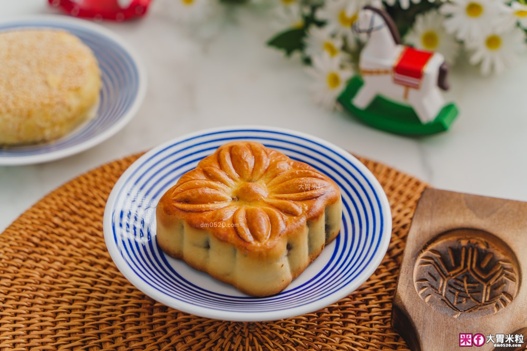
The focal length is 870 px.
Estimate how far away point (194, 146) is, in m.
0.469
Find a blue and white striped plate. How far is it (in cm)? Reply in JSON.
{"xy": [213, 292], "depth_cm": 41.1}
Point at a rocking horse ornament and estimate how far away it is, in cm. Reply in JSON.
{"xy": [397, 81], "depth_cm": 55.2}
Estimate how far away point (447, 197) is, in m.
0.464
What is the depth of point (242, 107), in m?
0.615
